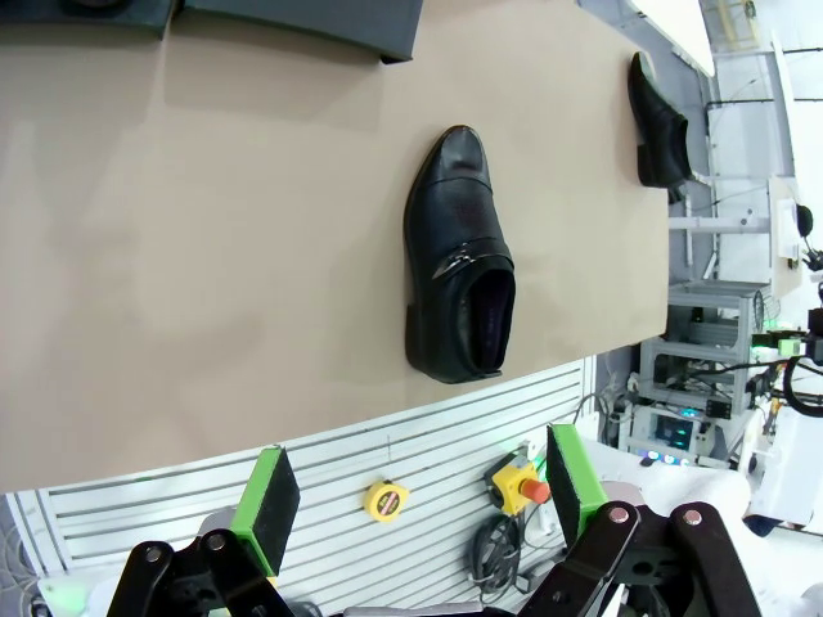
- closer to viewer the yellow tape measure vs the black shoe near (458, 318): black shoe
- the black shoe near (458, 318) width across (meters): 0.101
